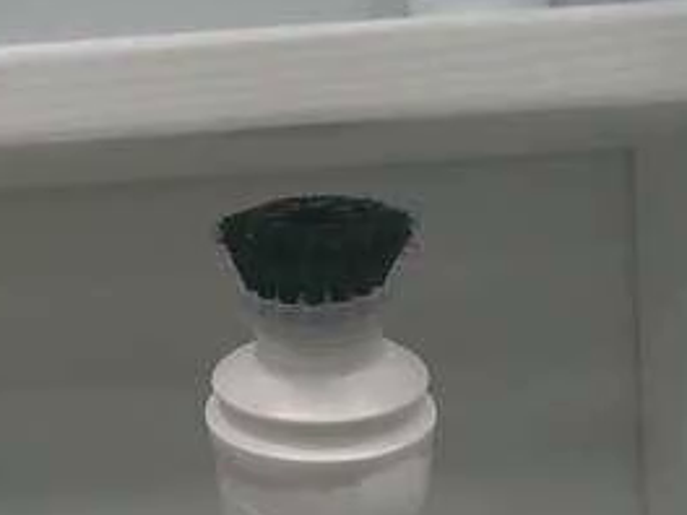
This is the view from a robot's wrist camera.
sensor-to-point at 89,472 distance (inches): 10.6
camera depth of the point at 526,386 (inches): 10.8
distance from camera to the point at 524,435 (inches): 10.8
